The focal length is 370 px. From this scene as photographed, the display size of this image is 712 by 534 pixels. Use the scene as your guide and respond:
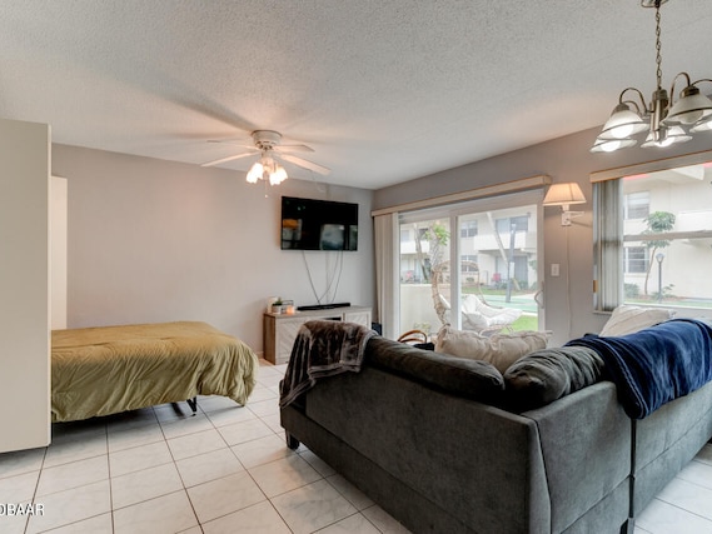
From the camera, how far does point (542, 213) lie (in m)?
3.75

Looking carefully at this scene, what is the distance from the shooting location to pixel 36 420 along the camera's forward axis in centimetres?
224

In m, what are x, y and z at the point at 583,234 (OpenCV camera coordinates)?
(2.04, -0.29, 3.41)

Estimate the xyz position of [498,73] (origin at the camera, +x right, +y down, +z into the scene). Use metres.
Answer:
(0.90, -1.22, 2.38)

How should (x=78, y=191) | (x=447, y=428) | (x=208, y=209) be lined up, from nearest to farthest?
1. (x=447, y=428)
2. (x=78, y=191)
3. (x=208, y=209)

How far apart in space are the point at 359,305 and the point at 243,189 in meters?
2.38

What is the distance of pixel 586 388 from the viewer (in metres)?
1.54

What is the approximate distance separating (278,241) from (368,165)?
1.57 metres

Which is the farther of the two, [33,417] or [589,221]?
[589,221]

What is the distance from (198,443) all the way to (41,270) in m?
1.50

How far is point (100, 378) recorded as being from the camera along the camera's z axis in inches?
99.3

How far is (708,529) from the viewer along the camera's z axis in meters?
1.78

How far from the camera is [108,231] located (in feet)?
12.8

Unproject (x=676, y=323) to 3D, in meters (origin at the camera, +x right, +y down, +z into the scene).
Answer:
(1.95, 0.34, 2.33)

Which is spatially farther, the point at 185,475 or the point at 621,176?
the point at 621,176

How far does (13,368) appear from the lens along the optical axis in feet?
7.10

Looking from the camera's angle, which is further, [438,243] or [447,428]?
[438,243]

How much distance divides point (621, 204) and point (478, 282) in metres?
1.65

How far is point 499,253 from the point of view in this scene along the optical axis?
4.22m

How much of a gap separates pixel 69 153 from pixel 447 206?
4.23m

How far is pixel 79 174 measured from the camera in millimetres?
3738

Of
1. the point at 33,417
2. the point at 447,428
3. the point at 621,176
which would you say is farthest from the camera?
the point at 621,176

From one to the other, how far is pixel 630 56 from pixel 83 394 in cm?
403
